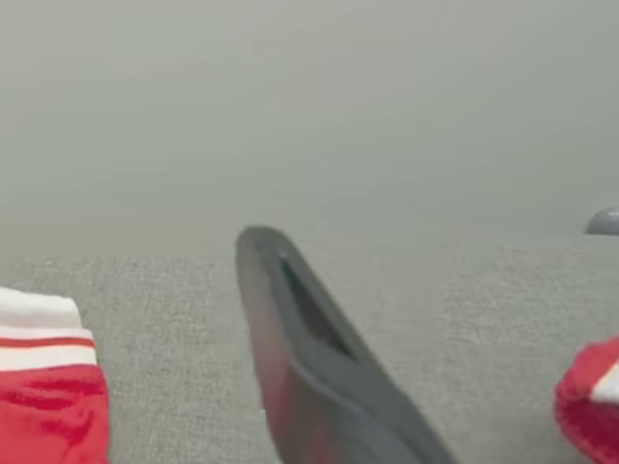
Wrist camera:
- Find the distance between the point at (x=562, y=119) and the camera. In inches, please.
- roughly 26.9 inches
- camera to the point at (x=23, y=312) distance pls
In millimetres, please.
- roughly 270 millimetres
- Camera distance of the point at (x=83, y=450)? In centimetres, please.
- roughly 23.9 centimetres
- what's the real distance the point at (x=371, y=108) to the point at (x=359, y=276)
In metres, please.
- roughly 0.335 metres
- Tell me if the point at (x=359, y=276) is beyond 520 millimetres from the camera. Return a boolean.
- false
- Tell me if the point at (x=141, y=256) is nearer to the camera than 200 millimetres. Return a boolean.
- false
